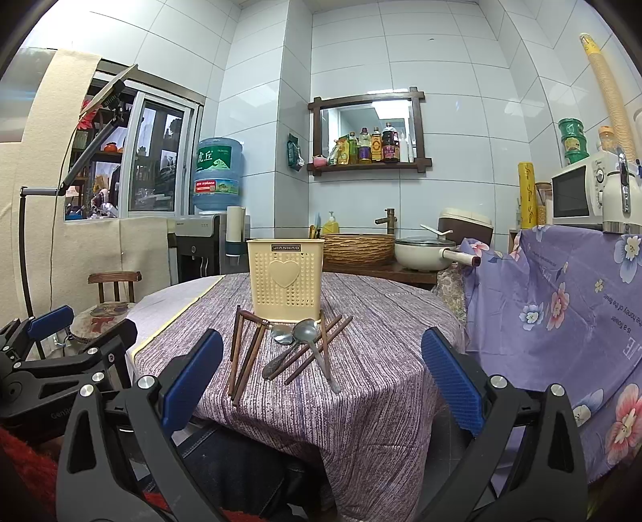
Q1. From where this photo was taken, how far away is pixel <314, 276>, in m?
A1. About 0.444 meters

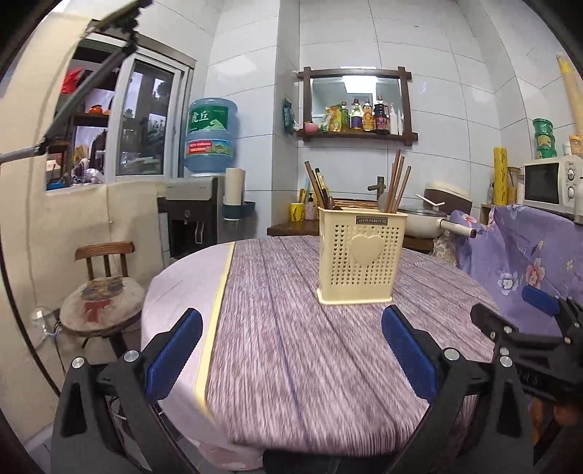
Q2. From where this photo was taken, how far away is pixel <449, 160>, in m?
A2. About 1.097 meters

